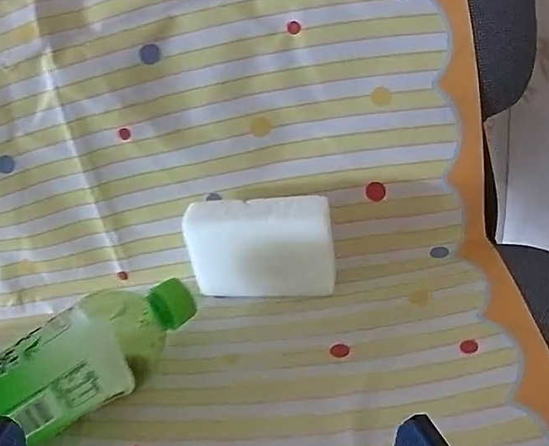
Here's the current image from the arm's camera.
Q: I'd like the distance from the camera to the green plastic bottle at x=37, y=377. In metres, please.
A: The estimated depth of the green plastic bottle at x=37, y=377 from the camera is 0.252 m.
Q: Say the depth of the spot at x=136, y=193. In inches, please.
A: From where the picture was taken, the spot at x=136, y=193 is about 15.0 in away.
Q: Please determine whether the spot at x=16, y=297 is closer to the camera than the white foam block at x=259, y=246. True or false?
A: false
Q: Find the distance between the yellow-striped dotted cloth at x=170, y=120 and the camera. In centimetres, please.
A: The range from the camera to the yellow-striped dotted cloth at x=170, y=120 is 36.0 cm.
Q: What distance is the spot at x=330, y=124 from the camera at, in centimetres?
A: The spot at x=330, y=124 has a depth from the camera of 37.0 cm.
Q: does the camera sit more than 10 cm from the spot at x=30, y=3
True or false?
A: true
